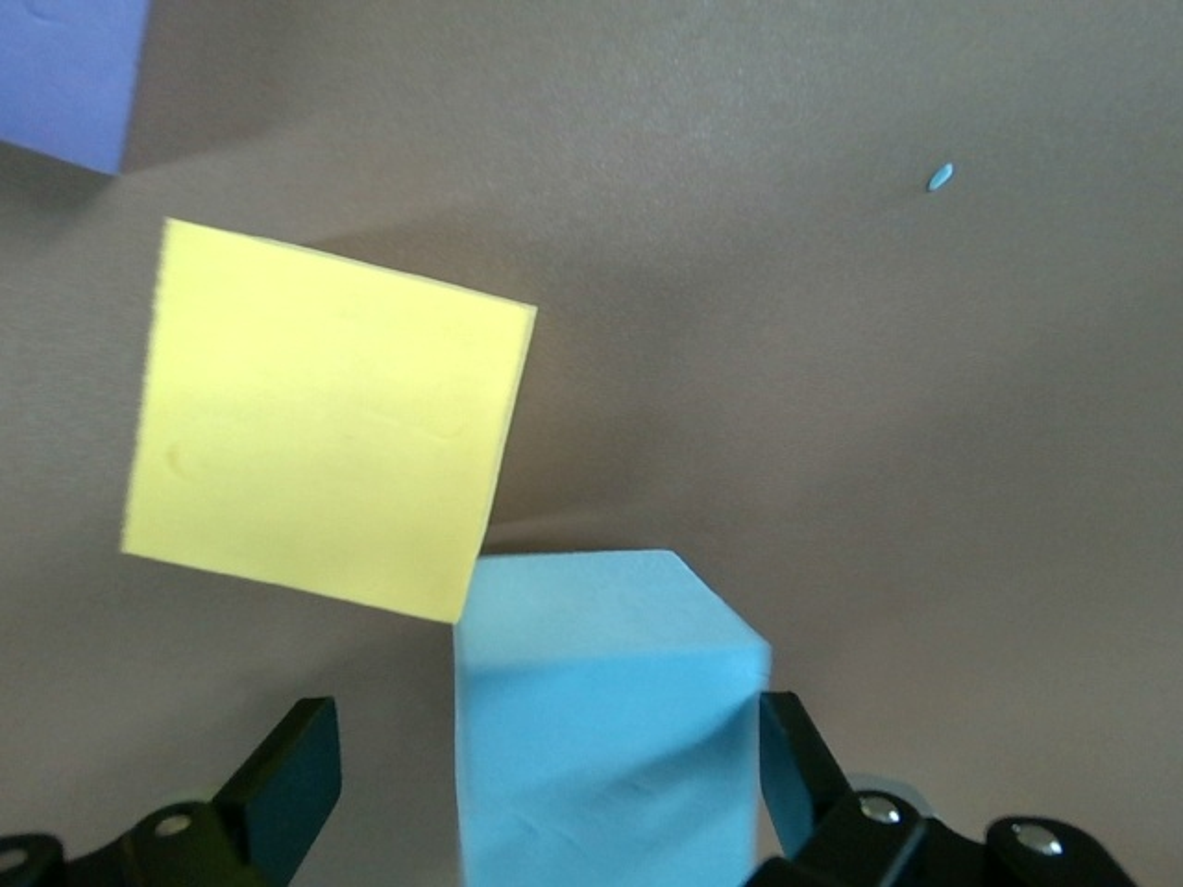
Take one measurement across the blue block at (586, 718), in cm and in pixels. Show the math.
True span ≈ 5.9 cm
Opposite edges: (457, 718), (756, 718)
Span in the image = 756 − 457 = 299 px
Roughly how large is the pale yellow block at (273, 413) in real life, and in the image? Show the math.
True span ≈ 6.2 cm
Opposite edges: (144, 385), (500, 463)
Span in the image = √((500 − 144)² + (463 − 385)²) = 364 px
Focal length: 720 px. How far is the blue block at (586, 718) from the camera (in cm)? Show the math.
Distance = focal length × true span ÷ span in the image = 720 × 5.9 ÷ 299 = 14.2 cm
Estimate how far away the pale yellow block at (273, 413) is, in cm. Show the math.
Distance = focal length × true span ÷ span in the image = 720 × 6.2 ÷ 364 = 12.3 cm
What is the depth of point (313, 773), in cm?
13.7
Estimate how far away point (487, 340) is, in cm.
12.3
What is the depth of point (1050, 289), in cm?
18.6
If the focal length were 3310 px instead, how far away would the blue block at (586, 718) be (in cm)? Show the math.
Distance = focal length × true span ÷ span in the image = 3310 × 5.9 ÷ 299 = 65.3 cm
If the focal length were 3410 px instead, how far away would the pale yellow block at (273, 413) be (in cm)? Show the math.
Distance = focal length × true span ÷ span in the image = 3410 × 6.2 ÷ 364 = 58.1 cm
